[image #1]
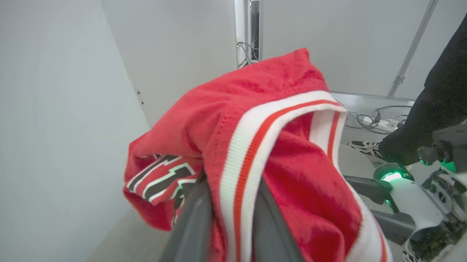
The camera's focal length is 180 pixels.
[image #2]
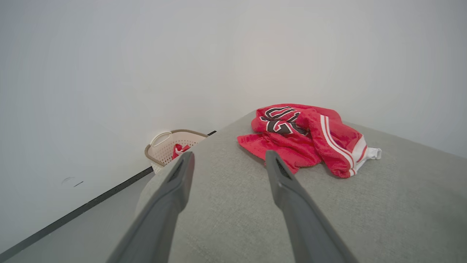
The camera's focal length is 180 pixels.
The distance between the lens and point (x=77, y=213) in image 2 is 23.8 inches.
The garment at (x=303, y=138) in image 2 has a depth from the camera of 12.9 inches.
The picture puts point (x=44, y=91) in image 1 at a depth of 10.9 inches.
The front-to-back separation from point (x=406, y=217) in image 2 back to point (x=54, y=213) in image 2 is 12.5 inches.
